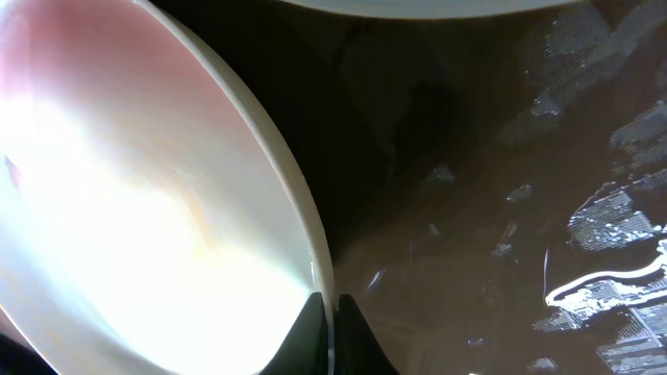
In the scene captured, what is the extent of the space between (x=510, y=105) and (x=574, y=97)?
1.1 centimetres

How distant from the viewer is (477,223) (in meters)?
0.086

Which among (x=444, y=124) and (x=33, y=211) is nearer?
(x=444, y=124)

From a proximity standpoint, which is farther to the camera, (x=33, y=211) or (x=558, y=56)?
(x=33, y=211)

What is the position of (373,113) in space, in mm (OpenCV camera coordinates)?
(11, -18, 85)

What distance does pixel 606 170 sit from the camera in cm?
7.0

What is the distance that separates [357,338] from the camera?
0.067 meters

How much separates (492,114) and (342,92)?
3.5 cm

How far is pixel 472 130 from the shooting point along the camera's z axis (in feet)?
0.252

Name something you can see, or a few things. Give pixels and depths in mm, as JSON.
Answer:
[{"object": "dark tray", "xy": [490, 208], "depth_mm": 83}]

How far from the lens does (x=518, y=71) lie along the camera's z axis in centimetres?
6.8

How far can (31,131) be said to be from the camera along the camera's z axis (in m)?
0.139

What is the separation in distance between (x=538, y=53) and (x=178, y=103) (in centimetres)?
9.7

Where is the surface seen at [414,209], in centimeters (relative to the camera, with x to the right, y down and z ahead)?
(2.3, 0.6, 9.2)

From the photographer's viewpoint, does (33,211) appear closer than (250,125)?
No

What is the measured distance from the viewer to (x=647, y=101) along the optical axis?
0.062m

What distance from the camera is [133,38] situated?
0.103m

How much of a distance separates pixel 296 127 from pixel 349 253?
43 mm
